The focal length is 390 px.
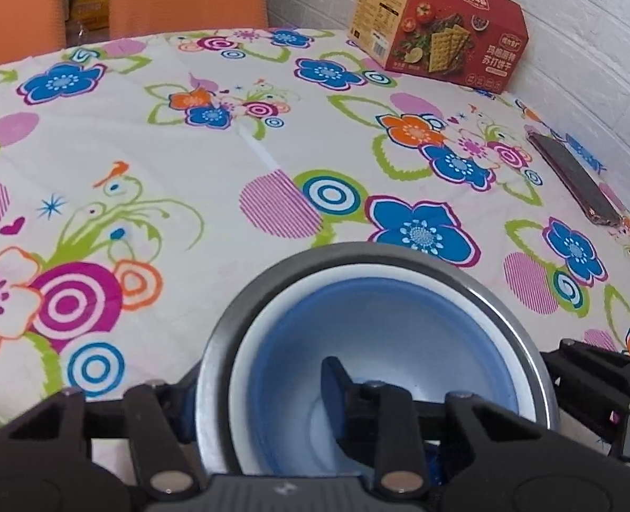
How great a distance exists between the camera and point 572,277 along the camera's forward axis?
0.282 m

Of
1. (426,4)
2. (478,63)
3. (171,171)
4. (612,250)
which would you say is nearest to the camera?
(171,171)

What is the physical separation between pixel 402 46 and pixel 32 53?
0.695 metres

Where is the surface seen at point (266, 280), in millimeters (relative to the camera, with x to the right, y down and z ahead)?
(-17, 9, 141)

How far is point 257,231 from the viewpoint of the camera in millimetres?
227

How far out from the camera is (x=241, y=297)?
5.28 inches

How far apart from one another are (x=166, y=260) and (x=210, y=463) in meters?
0.126

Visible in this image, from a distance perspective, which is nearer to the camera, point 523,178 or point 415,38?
point 523,178

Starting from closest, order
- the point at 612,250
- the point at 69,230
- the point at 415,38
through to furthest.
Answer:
the point at 69,230 < the point at 612,250 < the point at 415,38

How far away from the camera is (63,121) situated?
255 mm

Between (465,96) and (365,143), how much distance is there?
0.869 feet

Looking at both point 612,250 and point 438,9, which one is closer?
point 612,250

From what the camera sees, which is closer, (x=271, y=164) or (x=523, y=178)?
(x=271, y=164)

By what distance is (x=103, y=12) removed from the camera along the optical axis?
33.98 inches

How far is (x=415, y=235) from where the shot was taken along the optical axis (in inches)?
10.20

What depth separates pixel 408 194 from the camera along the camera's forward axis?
28.9 centimetres

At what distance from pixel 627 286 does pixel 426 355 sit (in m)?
0.309

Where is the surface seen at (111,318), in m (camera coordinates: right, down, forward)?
(-0.096, 0.029, 0.167)

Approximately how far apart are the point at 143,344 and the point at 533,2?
26.74 inches

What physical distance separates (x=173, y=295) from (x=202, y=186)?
8.4 cm

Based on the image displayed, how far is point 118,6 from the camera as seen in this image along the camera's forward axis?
2.086 feet

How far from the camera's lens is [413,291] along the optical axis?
15.3 cm

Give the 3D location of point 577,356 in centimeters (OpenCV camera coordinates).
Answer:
(12.9, 4.7, 15.6)
